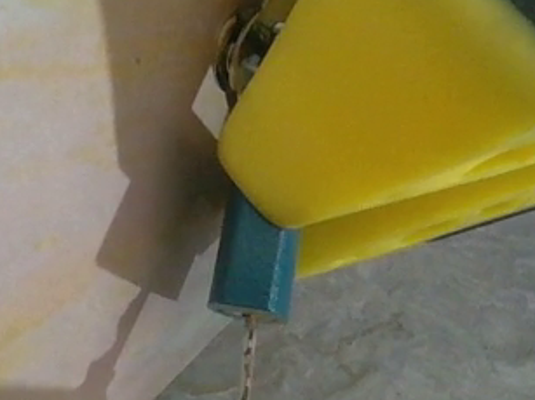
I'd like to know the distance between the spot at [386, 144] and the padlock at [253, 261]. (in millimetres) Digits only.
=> 22
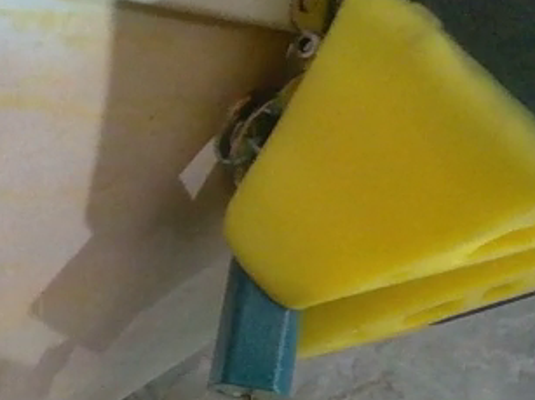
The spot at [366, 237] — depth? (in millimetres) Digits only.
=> 82
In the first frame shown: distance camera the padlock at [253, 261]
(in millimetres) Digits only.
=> 85
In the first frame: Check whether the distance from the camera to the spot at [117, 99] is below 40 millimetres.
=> No
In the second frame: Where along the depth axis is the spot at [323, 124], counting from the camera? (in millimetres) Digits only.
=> 86
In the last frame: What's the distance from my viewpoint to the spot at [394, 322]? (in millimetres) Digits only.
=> 102
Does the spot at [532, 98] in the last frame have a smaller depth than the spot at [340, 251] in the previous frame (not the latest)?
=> Yes
